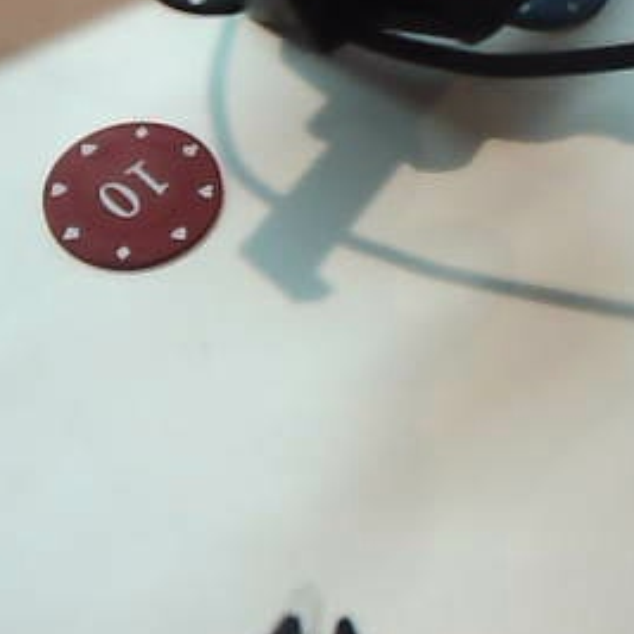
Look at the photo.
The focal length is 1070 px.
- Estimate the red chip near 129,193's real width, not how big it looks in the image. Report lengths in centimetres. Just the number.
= 3.9
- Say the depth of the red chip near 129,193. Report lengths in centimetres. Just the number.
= 23.8
